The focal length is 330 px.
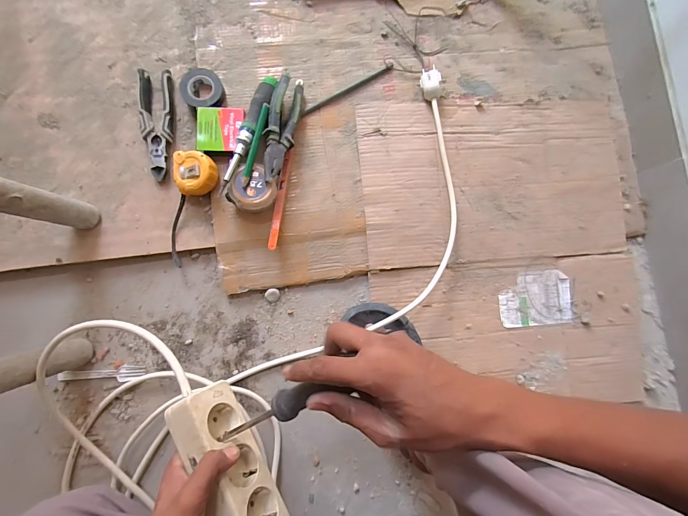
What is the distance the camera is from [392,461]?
55.4cm

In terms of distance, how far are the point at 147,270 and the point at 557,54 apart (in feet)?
2.856

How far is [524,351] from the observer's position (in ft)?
1.939

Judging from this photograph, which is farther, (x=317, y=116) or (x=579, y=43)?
(x=579, y=43)

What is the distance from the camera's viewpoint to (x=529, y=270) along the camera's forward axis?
59.9cm

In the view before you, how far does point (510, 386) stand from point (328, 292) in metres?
0.358

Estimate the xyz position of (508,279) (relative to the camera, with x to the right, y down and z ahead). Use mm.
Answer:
(304, 39, 603)

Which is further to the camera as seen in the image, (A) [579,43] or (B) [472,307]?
(A) [579,43]

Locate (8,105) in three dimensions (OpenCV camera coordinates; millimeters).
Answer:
(-541, -246, 527)

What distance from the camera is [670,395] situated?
61.9cm

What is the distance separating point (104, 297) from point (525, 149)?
77.3 cm

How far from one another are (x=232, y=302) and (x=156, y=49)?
17.97 inches

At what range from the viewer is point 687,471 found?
22.5 cm

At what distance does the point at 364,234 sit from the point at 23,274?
21.79 inches

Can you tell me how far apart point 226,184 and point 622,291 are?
725 millimetres

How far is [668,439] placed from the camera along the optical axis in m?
0.233

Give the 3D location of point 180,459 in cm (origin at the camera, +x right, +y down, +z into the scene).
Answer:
(-15.9, 19.6, 31.7)

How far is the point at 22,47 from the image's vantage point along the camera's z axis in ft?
1.751

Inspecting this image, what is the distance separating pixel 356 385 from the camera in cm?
22.9

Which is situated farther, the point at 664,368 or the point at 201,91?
the point at 664,368

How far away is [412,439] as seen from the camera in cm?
23.1
